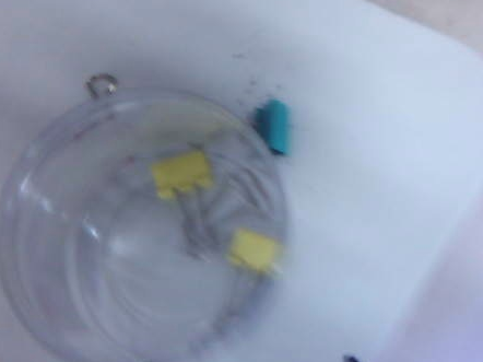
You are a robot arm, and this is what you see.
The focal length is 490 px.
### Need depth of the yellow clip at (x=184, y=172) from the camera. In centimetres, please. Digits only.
23

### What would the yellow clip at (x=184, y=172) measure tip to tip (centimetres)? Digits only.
3

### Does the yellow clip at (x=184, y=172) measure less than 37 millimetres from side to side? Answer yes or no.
yes

